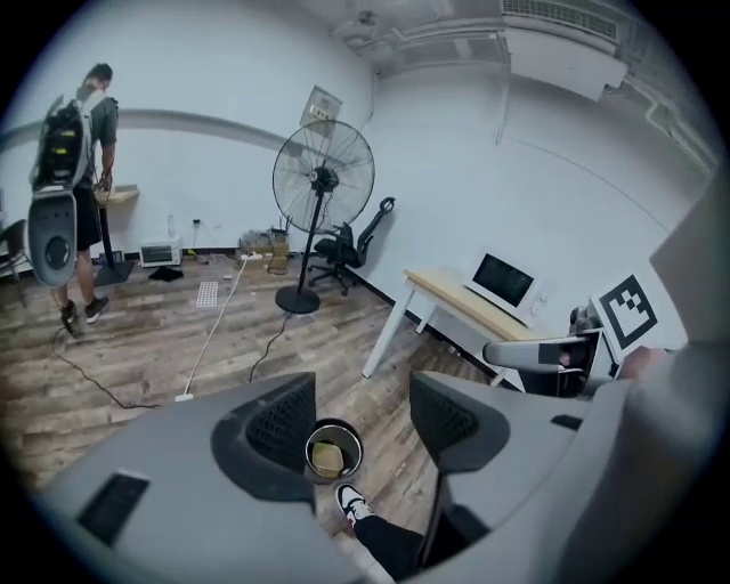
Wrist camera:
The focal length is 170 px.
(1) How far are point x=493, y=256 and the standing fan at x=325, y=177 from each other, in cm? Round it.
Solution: 117 cm.
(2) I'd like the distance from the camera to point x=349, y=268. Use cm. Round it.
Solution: 256 cm.
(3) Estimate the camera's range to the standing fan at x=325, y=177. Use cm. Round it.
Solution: 109 cm.
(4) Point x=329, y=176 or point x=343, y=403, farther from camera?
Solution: Point x=329, y=176.
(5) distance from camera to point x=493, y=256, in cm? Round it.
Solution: 78 cm.
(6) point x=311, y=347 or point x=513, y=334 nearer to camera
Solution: Point x=513, y=334.
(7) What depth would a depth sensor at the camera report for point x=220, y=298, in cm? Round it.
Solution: 121 cm.
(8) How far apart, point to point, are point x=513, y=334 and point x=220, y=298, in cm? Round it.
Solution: 191 cm.
